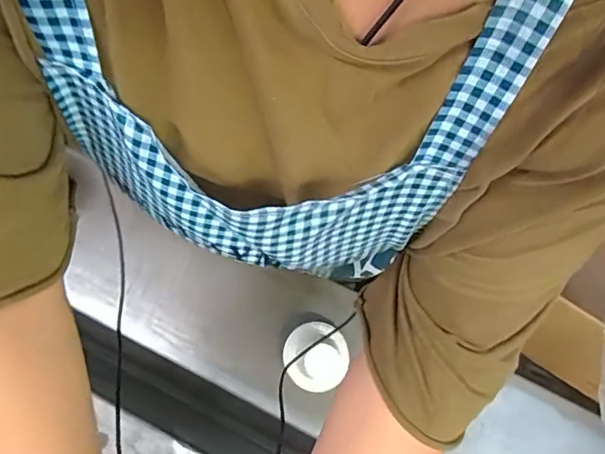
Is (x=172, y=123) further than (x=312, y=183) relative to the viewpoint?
No

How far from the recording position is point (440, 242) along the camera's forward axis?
321mm

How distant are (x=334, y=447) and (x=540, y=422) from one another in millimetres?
518

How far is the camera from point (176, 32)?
0.217 meters

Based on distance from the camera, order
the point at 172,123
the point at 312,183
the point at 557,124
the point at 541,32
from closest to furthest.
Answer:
the point at 541,32
the point at 557,124
the point at 172,123
the point at 312,183

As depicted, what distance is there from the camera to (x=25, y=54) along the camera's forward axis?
0.755ft

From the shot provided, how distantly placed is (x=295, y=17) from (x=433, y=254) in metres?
0.183

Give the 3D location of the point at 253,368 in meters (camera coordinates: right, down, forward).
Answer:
(-0.077, 0.220, 0.773)

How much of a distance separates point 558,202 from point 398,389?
18.9 centimetres

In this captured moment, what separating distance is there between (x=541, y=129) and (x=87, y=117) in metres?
0.239

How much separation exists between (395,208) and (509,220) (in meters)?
0.064

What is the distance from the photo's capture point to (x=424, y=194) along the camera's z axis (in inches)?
11.40

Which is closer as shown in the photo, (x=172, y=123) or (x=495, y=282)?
(x=172, y=123)

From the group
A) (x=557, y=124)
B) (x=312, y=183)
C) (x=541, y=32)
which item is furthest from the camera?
(x=312, y=183)

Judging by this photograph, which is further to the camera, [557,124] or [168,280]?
[168,280]

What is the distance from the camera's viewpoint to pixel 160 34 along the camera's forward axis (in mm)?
217

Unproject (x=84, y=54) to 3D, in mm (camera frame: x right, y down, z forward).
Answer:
(-101, -80, 230)

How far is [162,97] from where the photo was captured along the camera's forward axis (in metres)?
0.241

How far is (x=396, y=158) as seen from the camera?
0.870 ft

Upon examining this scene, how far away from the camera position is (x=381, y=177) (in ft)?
0.882

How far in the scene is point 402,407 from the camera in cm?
36.9

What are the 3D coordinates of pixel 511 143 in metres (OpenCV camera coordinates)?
(0.101, -0.041, 0.240)

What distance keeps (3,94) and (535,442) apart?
2.731ft
